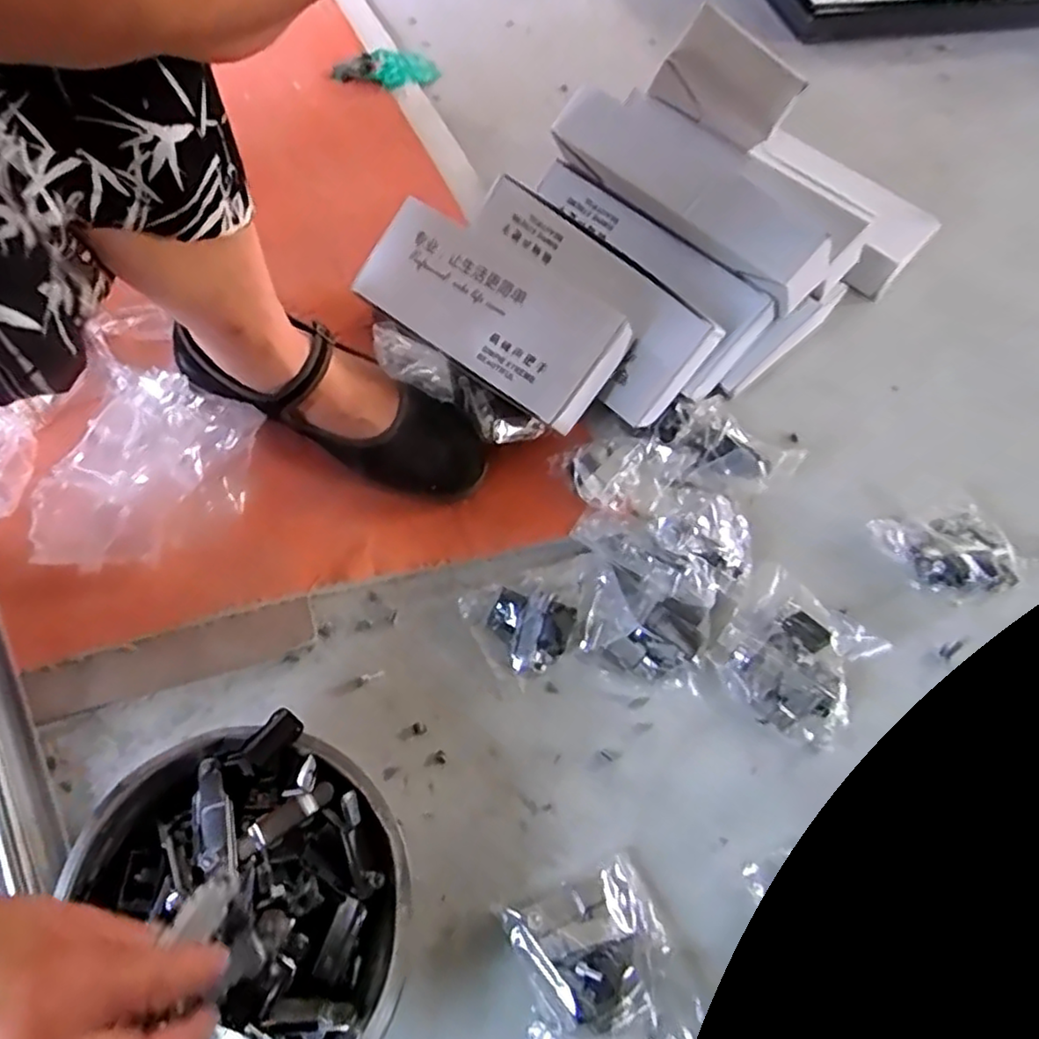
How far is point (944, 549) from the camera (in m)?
0.486
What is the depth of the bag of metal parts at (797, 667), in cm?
45.6
